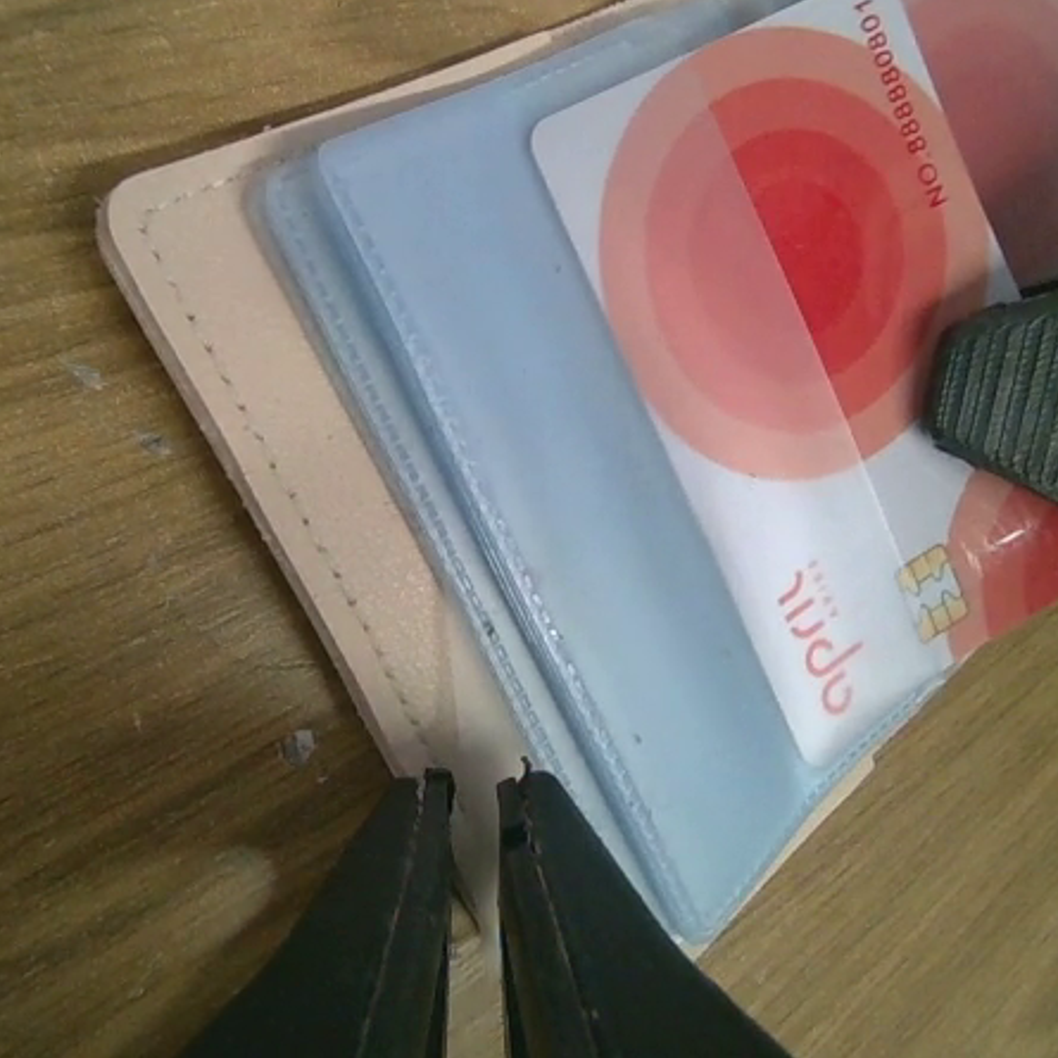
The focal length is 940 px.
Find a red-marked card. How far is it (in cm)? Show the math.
Pixel: (769, 205)
Endpoints: (703, 48), (960, 621)
Span in the image = √((960 − 703)² + (621 − 48)²) = 628 px
Physical span ≈ 8.1 cm
Depth = focal length × physical span ÷ span in the image = 940 × 8.1 ÷ 628 = 12.1 cm
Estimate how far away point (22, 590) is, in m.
0.08
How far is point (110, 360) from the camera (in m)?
0.09
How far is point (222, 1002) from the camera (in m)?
0.09
